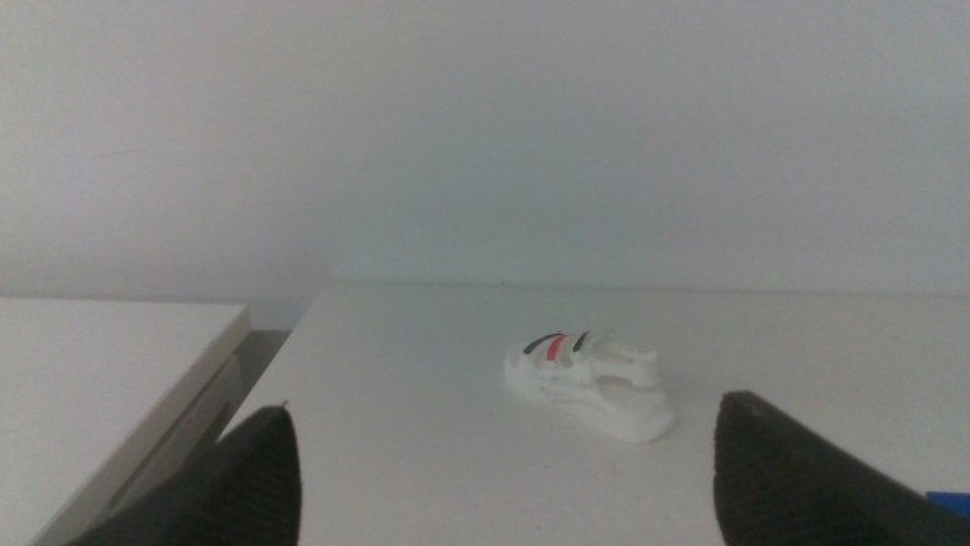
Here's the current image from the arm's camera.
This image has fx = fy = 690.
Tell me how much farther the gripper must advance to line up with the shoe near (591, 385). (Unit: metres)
0.31 metres
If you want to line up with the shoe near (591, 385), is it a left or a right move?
right
